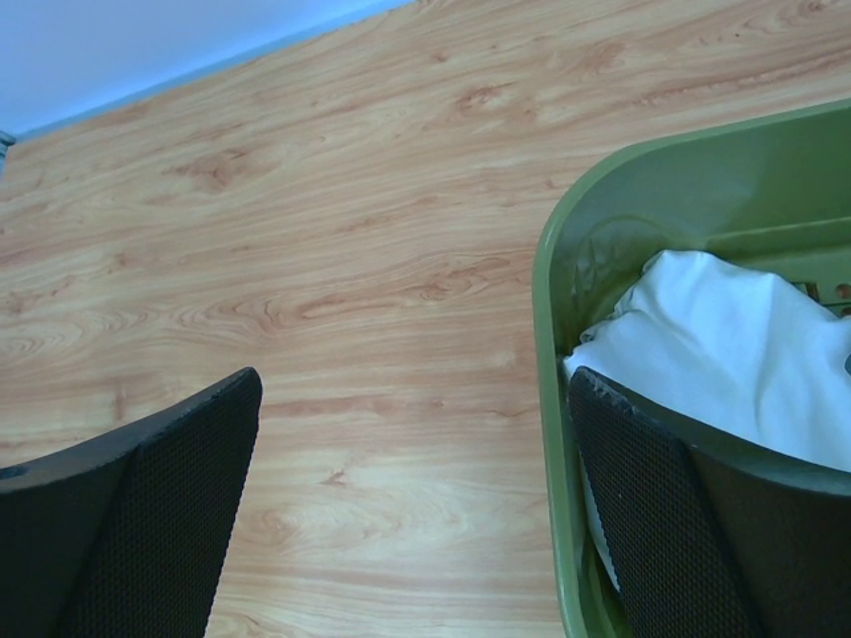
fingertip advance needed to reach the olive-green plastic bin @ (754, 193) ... 0.16 m
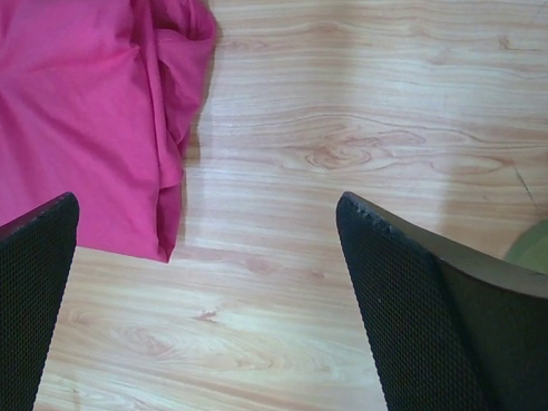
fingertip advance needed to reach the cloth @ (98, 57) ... 0.17 m
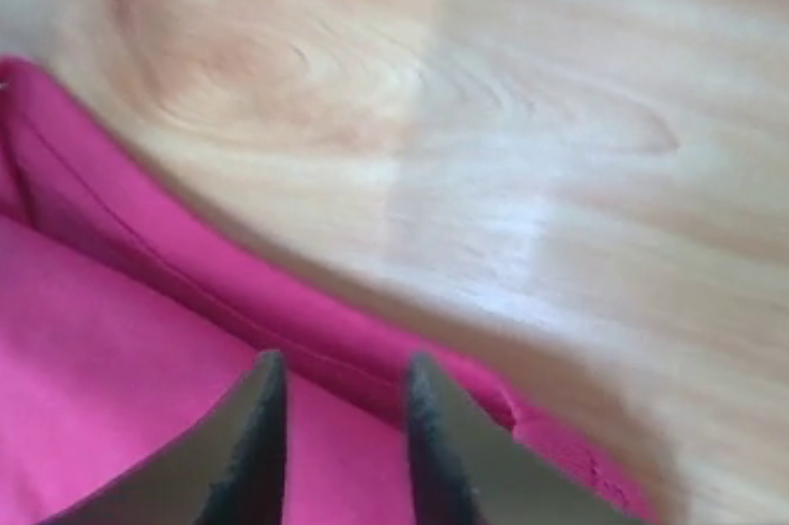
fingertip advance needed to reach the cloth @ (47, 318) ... 0.05 m
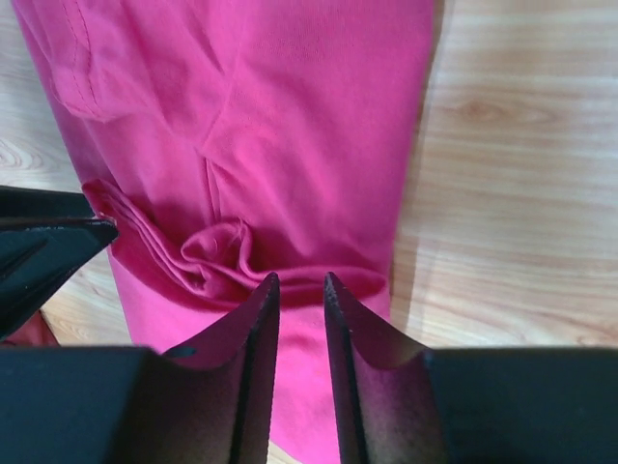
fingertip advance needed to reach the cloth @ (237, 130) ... 0.04 m
